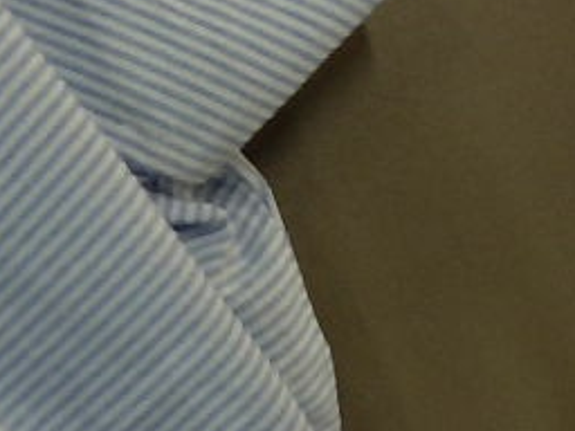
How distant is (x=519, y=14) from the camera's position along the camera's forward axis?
18.9 cm

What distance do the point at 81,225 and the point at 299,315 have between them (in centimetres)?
4.2

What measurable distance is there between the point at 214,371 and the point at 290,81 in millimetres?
49

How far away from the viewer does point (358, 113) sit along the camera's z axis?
0.18m

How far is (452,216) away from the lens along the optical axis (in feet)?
0.61

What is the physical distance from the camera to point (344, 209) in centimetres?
18.5

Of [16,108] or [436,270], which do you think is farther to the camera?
[436,270]

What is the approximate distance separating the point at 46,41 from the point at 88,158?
3.0 centimetres

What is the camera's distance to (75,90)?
170mm

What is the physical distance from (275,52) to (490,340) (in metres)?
0.06

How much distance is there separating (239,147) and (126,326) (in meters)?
0.04

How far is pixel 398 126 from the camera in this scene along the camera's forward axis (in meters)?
0.19

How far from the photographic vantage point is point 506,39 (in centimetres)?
18.9

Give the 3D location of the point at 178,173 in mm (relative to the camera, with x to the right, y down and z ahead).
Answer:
(-18, -7, 169)

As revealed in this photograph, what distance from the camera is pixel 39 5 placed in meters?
0.17

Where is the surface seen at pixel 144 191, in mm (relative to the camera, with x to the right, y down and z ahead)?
(-23, -4, 163)

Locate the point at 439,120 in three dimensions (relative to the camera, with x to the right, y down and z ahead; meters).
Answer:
(0.027, -0.017, 0.187)

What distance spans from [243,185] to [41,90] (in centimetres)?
4.1

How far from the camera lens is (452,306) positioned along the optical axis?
187mm

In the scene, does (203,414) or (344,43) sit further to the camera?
(344,43)

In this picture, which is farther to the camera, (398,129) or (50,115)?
(398,129)
